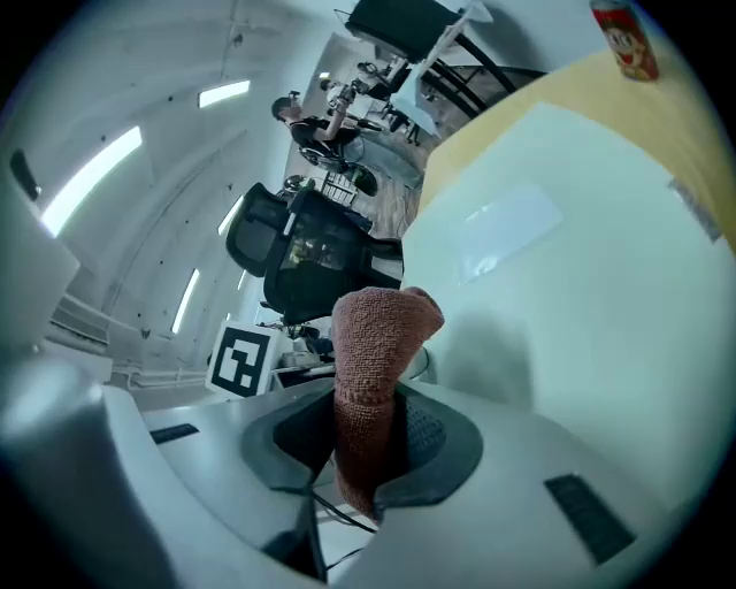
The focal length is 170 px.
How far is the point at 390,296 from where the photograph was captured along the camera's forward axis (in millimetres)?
87

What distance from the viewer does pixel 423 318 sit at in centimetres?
9.2

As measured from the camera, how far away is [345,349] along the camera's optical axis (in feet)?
0.263

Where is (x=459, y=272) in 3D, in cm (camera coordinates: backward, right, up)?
(-14.0, 8.1, 1.6)

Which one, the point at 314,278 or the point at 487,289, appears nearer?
the point at 487,289

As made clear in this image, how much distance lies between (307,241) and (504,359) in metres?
0.636

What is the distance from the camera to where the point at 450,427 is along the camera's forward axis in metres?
0.051

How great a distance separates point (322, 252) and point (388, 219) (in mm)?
1936

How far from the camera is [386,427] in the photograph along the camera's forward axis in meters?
0.071

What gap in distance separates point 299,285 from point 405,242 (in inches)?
17.25

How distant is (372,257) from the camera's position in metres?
0.735

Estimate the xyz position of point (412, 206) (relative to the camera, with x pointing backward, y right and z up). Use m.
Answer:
(-1.799, 0.512, 0.940)

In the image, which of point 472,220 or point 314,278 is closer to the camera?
point 472,220

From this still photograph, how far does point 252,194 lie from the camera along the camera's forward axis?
0.473m

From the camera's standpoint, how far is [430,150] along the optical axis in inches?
66.02

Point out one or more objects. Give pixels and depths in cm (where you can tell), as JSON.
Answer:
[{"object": "board", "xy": [552, 266]}, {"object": "brown knitted cloth", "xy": [374, 346], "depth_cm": 7.7}]

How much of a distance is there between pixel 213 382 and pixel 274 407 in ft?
0.368

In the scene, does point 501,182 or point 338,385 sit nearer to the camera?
point 338,385
